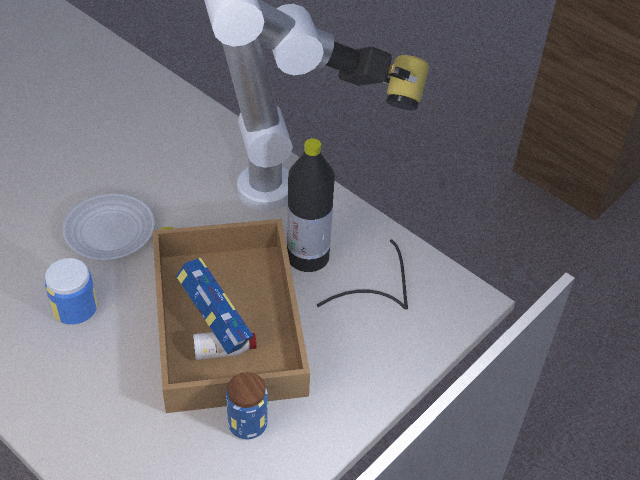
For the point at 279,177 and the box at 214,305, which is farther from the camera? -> The point at 279,177.
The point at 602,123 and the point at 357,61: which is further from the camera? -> The point at 602,123.
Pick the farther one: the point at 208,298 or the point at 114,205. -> The point at 114,205.
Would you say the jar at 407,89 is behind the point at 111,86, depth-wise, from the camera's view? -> No.
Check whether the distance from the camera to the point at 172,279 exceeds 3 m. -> No.
